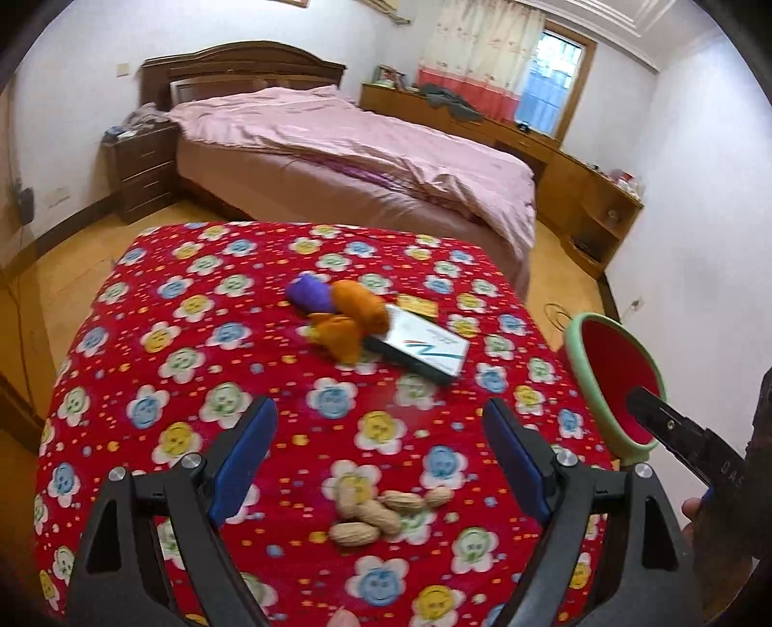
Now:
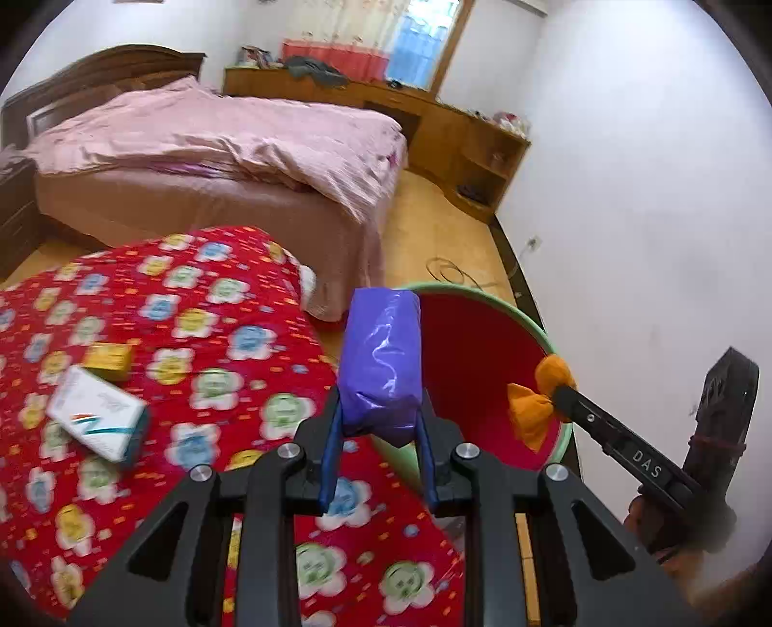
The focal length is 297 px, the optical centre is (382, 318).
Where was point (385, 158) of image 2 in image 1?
[529, 204]
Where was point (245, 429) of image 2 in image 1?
[520, 373]
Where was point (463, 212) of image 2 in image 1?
[576, 264]
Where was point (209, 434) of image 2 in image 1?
[500, 372]
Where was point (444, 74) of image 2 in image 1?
[568, 123]
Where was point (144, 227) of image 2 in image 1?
[306, 214]
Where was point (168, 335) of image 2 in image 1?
[455, 306]
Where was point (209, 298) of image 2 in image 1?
[473, 289]
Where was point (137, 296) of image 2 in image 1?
[413, 271]
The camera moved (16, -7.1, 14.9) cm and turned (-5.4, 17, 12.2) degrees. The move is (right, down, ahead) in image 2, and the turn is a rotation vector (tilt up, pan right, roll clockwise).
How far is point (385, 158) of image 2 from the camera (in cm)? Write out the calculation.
Same point in image 1: (529, 204)
Lens distortion: too large to triangulate
Estimated depth: about 107.1 cm
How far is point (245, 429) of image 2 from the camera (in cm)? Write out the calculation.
Same point in image 1: (520, 373)
Lens distortion: too large to triangulate
Estimated depth: about 18.1 cm
